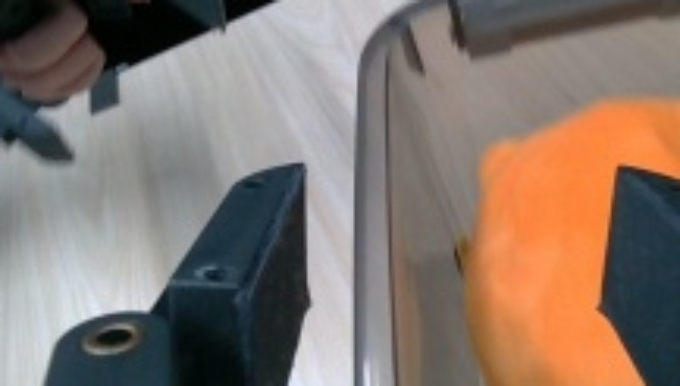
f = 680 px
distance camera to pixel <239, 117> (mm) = 447
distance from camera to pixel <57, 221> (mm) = 431
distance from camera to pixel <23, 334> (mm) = 379
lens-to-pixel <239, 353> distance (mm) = 74
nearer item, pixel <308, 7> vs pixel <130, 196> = pixel <130, 196>
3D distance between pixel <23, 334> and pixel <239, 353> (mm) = 348
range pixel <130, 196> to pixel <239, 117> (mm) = 83
